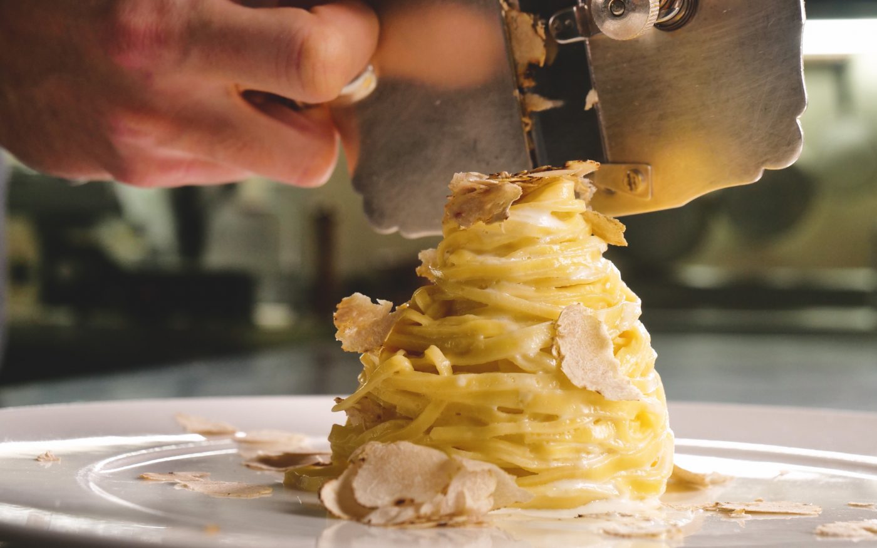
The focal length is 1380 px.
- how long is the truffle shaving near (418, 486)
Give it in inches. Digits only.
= 1.7
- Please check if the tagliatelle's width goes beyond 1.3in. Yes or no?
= Yes
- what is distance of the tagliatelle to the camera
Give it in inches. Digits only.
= 12.3
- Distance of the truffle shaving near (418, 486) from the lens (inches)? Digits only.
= 11.1
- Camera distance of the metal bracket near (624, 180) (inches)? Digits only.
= 13.5
